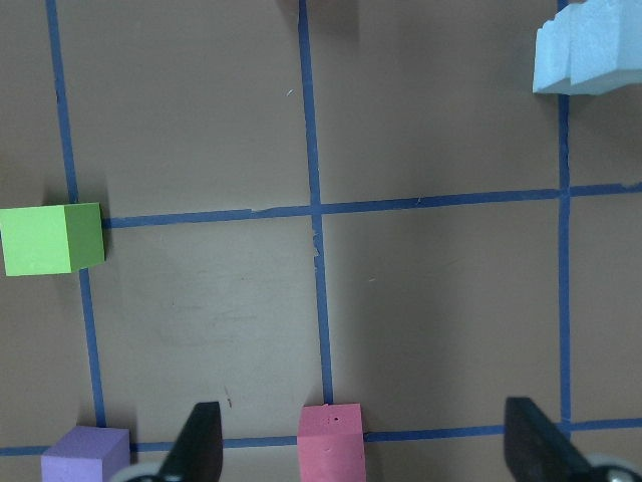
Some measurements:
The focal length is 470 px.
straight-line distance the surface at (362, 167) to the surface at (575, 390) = 31.0 centimetres.
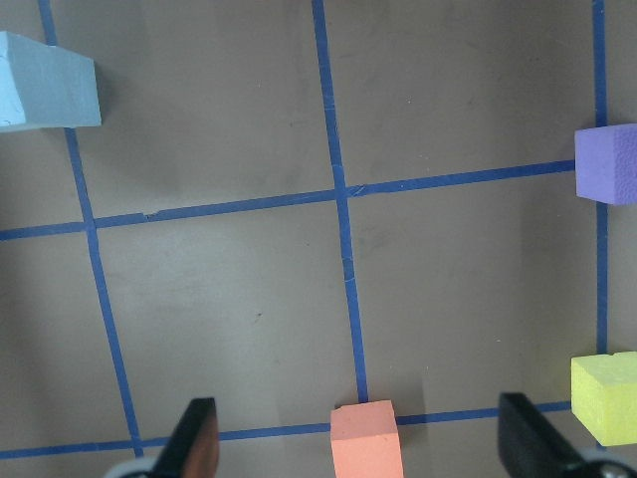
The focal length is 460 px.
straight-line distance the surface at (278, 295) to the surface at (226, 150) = 14.7 centimetres.
